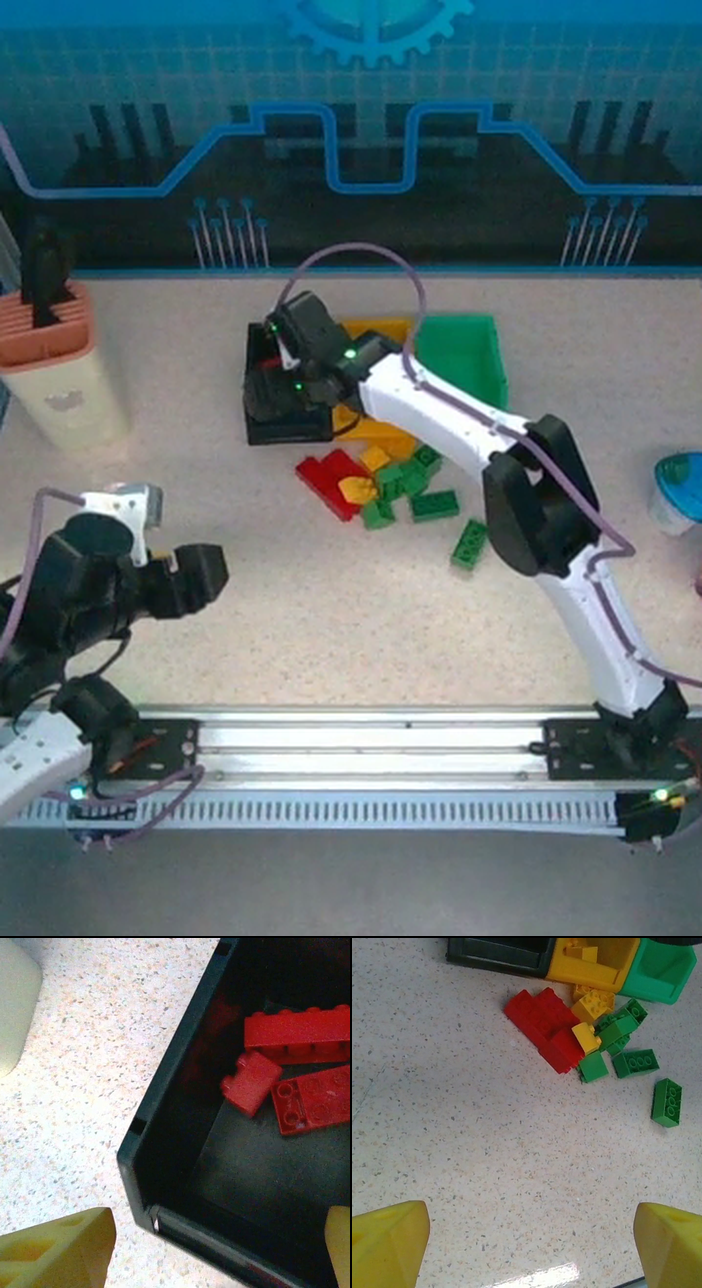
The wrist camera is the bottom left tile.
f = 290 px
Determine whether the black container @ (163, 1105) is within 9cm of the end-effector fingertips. yes
